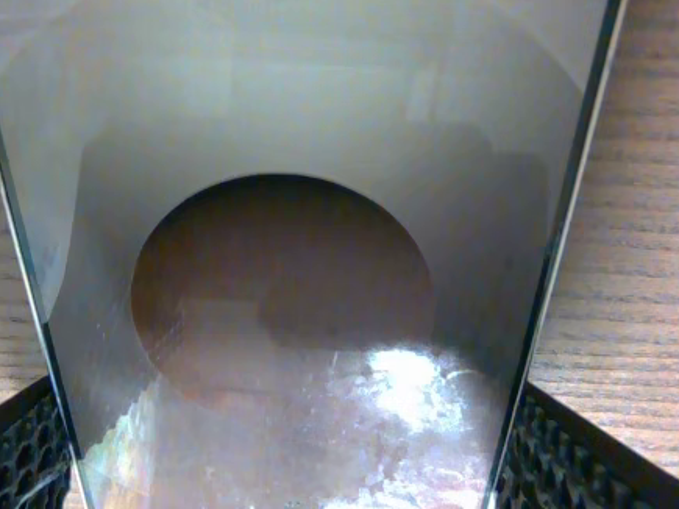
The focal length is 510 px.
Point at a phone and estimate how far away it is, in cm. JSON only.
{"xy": [289, 117], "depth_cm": 6.4}
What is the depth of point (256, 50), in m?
0.06
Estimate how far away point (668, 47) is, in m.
0.07
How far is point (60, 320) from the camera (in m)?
0.08
